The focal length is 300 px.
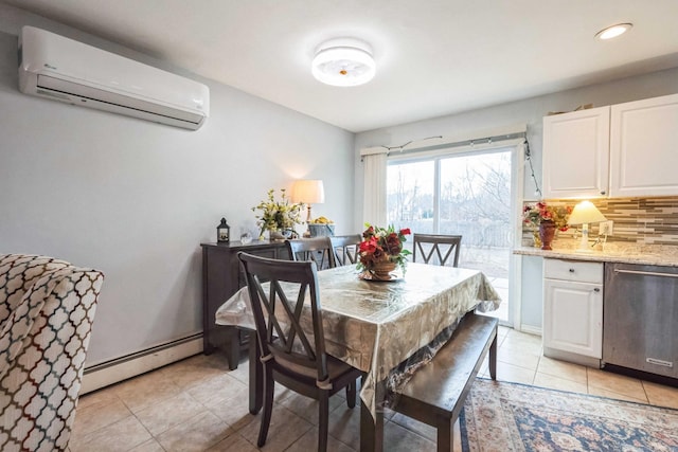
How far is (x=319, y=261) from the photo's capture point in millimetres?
2902

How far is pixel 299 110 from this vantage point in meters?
3.50

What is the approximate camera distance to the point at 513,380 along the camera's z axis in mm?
2230

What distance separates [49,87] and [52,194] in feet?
2.12

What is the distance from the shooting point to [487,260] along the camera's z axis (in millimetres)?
3467

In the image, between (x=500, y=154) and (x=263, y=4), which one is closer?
(x=263, y=4)

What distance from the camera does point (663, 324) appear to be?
2.11 meters

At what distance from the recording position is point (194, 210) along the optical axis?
8.56ft

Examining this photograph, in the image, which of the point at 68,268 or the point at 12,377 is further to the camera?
the point at 68,268

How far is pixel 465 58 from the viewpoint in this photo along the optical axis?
2.33 metres

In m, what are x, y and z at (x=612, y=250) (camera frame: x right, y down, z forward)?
(2.43, 0.22, 2.66)

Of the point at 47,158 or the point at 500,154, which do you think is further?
the point at 500,154

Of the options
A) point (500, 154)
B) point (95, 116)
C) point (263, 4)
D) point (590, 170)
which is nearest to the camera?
point (263, 4)

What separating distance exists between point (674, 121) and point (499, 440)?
8.63ft

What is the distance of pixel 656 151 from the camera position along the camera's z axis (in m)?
2.32

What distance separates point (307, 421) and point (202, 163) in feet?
7.15

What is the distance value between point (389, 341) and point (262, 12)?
1.97 m

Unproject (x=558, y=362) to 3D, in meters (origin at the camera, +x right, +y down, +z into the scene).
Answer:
(1.84, 1.15, 2.52)

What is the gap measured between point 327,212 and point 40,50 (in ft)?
9.64

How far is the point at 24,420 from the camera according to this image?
0.90 m

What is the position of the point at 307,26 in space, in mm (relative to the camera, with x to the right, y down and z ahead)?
(-202, -1290, 1941)

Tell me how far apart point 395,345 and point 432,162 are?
308cm

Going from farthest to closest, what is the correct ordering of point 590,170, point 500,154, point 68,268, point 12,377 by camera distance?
point 500,154 → point 590,170 → point 68,268 → point 12,377
